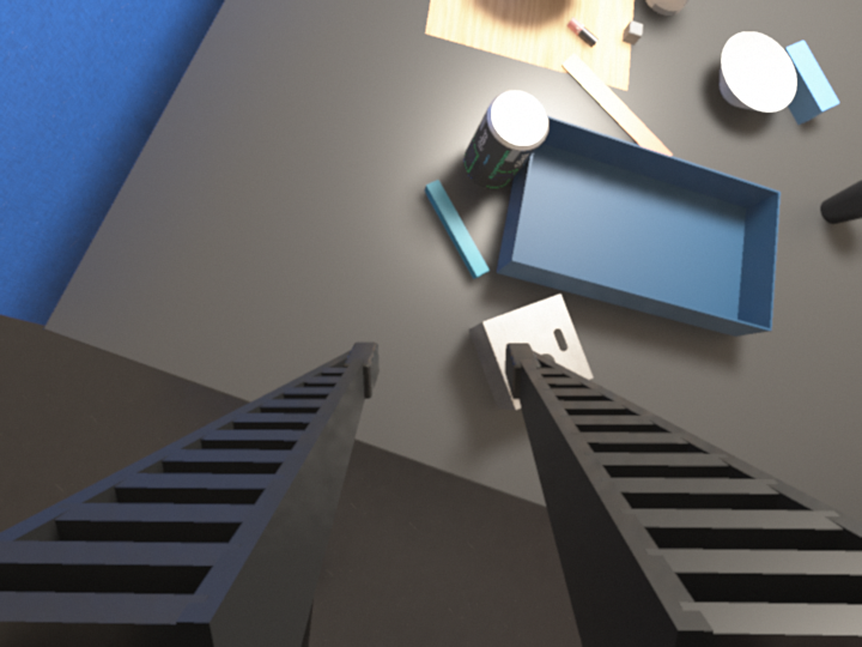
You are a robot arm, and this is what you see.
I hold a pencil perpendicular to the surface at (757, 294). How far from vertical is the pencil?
90°
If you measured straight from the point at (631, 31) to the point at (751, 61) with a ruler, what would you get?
0.21 metres
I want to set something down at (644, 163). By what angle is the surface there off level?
90°
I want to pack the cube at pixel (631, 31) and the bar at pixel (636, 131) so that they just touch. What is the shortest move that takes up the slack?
0.08 metres
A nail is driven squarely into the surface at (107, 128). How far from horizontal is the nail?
0°
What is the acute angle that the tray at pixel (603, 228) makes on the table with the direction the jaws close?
12°
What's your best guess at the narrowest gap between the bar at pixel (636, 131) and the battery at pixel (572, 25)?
0.03 metres
